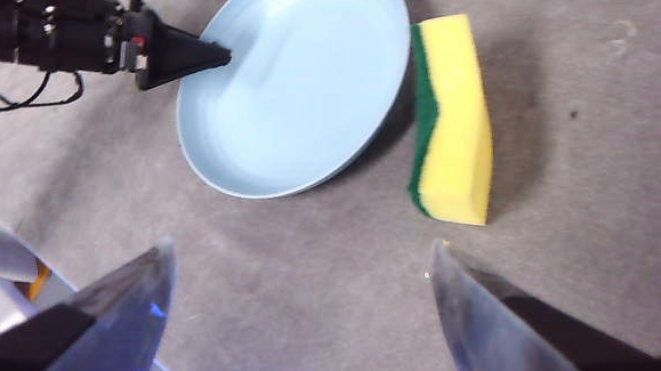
Q: Does reaching the plate @ <271, 122> mean moving the hand left or right?
A: left
Q: How far do the fingertips need to slide left or right to match up with the sponge @ <449, 186>? [cm] Positive means right.
A: +7
Q: Along the approach vector, what's the offset from the TCP to the plate @ <271, 122>? [cm]
A: 27
